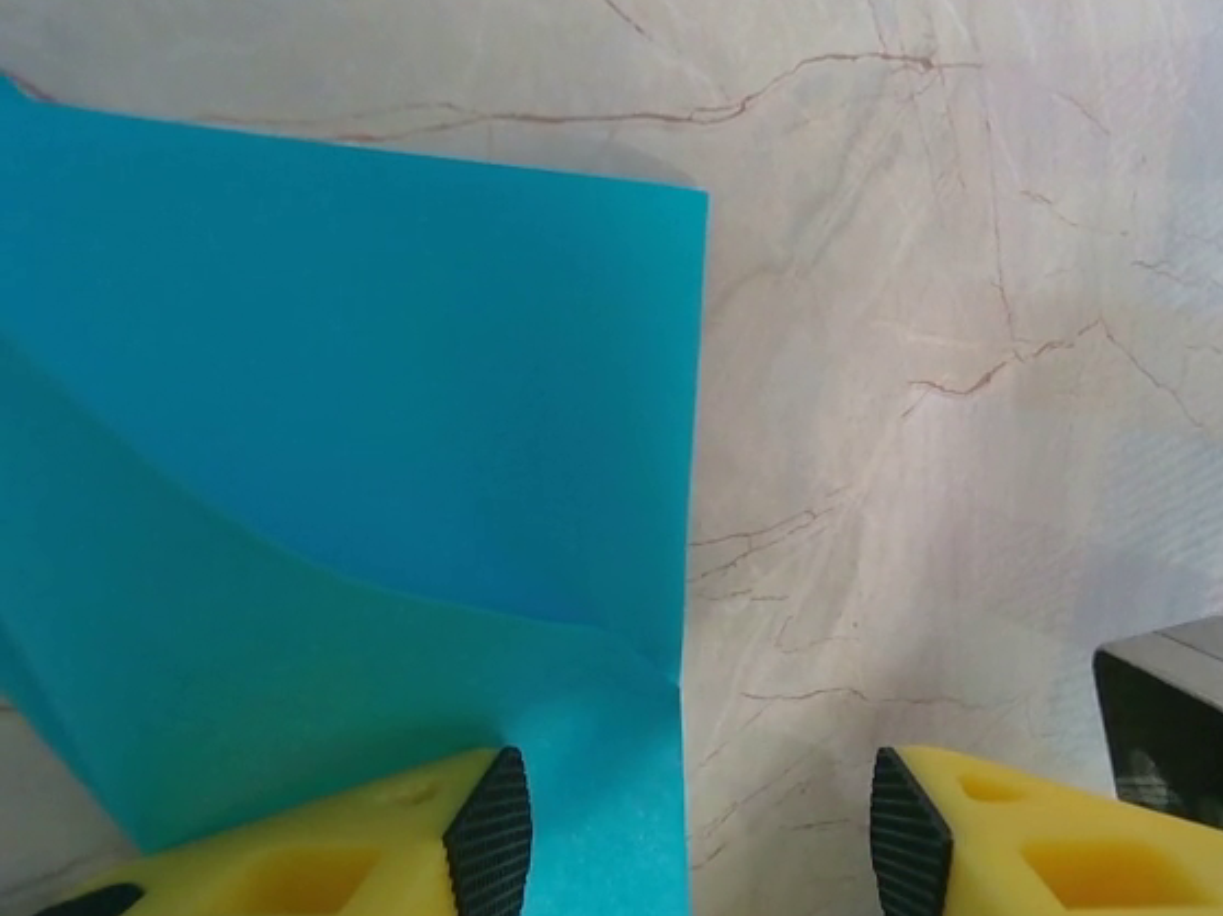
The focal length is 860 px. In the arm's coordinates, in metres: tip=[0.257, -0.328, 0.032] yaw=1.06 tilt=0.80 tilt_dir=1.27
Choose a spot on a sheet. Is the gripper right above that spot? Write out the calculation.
Sheet: at (351, 441)
Where the gripper would land: (624, 745)
Gap right in the picture ~ -0.027 m
Gap up in the picture ~ 0.042 m
Picture right, in the arm's axes = (cos(yaw), sin(yaw)) = (cos(1.06), sin(1.06)) = (0.489, 0.872)
Picture up, in the arm's axes = (-sin(yaw), cos(yaw)) = (-0.872, 0.489)
Move = gap right * picture right + gap up * picture up = -0.027 * (0.489, 0.872) + 0.042 * (-0.872, 0.489) = (-0.050, -0.003) m
Goal = tip + move = (0.257, -0.328) + (-0.050, -0.003) = (0.207, -0.331) m
Length of the move = sqrt((-0.050)**2 + (-0.003)**2) = 0.050 m
Lined up (within 0.02 m)? 0.050 >= 0.02, so no
